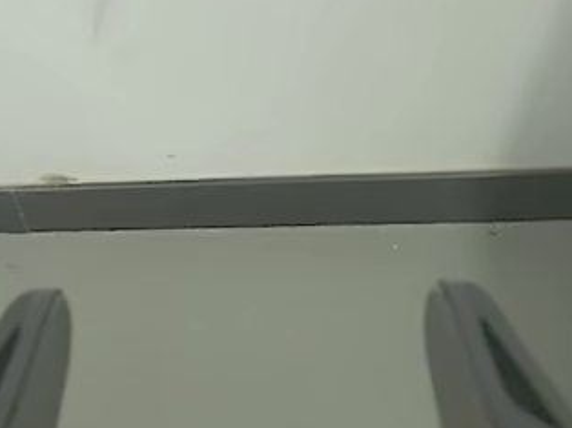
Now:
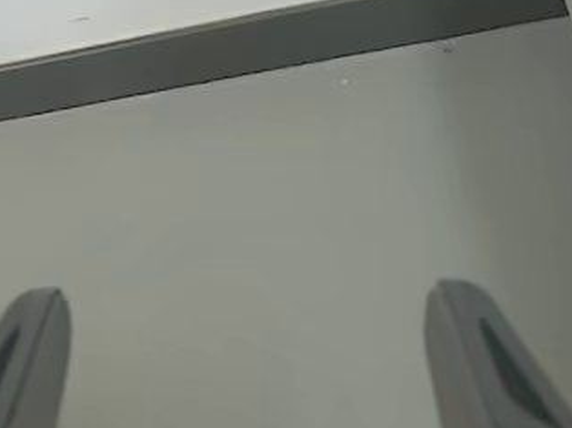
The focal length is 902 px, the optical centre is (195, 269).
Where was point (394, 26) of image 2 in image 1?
[447, 204]
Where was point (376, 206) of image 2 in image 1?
[414, 367]
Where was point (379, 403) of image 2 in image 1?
out of view
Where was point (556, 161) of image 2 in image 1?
out of view
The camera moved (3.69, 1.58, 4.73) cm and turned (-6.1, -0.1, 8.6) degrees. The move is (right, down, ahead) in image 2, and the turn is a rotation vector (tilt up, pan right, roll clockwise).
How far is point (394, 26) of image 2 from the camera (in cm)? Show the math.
Match in image 1: (447, 204)
Lens distortion: small
Without the rotation = (447, 204) rotated by (6.1, 0.1, -8.6) degrees = (433, 69)
Parallax in y = 69 - 26 = 43 px
Pixels from centre = 69 - 269 = -200 px
Depth = (focal length × move down - pixels from centre × move ahead) / parallax = (902 × 1.58 - (-200) × 4.73) / 43 = (1425.16 - (-946)) / 43 = 2371.16 / 43 = 55.1 cm
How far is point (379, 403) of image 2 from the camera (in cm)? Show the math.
Match in image 1: out of view, so can't triangulate
Depth by eye ≈ 43.9 cm
